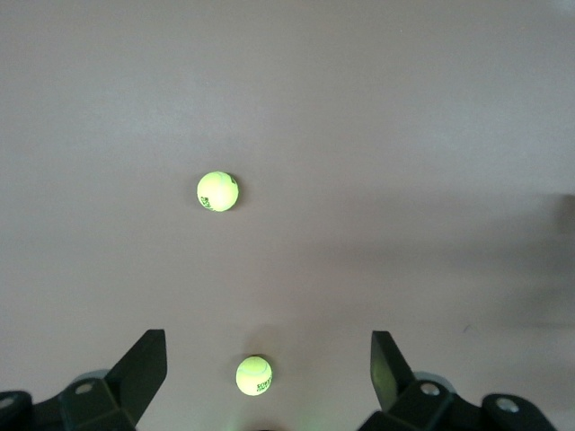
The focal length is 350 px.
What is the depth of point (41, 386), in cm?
69.6
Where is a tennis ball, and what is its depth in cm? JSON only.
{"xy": [218, 190], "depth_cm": 56.8}
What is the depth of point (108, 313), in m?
0.67
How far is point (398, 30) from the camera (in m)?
0.58
